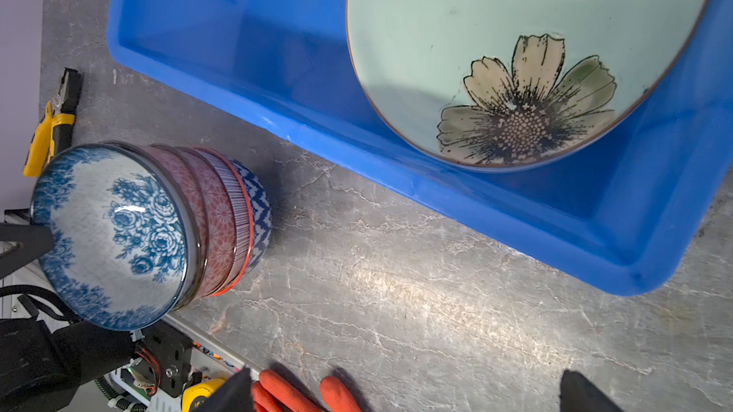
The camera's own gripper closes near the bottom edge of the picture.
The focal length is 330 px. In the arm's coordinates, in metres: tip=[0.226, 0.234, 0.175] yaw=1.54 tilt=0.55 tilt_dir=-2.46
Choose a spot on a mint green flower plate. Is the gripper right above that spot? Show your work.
Mint green flower plate: at (515, 23)
Where the gripper would land: (483, 262)
Gap right in the image ≈ 0.022 m
Gap up in the image ≈ 0.145 m
Image right, in the arm's axes = (cos(yaw), sin(yaw)) = (cos(1.54), sin(1.54)) = (0.031, 1.000)
Image up, in the arm's axes = (-sin(yaw), cos(yaw)) = (-1.000, 0.031)
Move = gap right × image right + gap up × image up = 0.022 × (0.031, 1.000) + 0.145 × (-1.000, 0.031) = (-0.144, 0.026) m
New position = tip + move = (0.226, 0.234) + (-0.144, 0.026) = (0.082, 0.260) m
Length of the move = √((-0.144)² + 0.026²) = 0.146 m
Lined up (within 0.02 m)? 0.146 ≥ 0.02, so no
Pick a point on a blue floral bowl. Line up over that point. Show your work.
Blue floral bowl: at (114, 230)
Where the gripper would land: (483, 262)
Gap right in the image ≈ -0.263 m
Gap up in the image ≈ 0.021 m
Image right, in the arm's axes = (cos(yaw), sin(yaw)) = (cos(1.54), sin(1.54)) = (0.031, 1.000)
Image up, in the arm's axes = (-sin(yaw), cos(yaw)) = (-1.000, 0.031)
Move = gap right × image right + gap up × image up = -0.263 × (0.031, 1.000) + 0.021 × (-1.000, 0.031) = (-0.029, -0.262) m
New position = tip + move = (0.226, 0.234) + (-0.029, -0.262) = (0.197, -0.028) m
Length of the move = √((-0.029)² + (-0.262)²) = 0.264 m
Already lined up (within 0.02 m)? 0.264 ≥ 0.02, so no
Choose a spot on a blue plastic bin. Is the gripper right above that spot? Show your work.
Blue plastic bin: at (236, 23)
Where the gripper would land: (483, 262)
Gap right in the image ≈ -0.225 m
Gap up in the image ≈ 0.192 m
Image right, in the arm's axes = (cos(yaw), sin(yaw)) = (cos(1.54), sin(1.54)) = (0.031, 1.000)
Image up, in the arm's axes = (-sin(yaw), cos(yaw)) = (-1.000, 0.031)
Move = gap right × image right + gap up × image up = -0.225 × (0.031, 1.000) + 0.192 × (-1.000, 0.031) = (-0.199, -0.219) m
New position = tip + move = (0.226, 0.234) + (-0.199, -0.219) = (0.027, 0.015) m
Length of the move = √((-0.199)² + (-0.219)²) = 0.296 m
Lined up (within 0.02 m)? 0.296 ≥ 0.02, so no
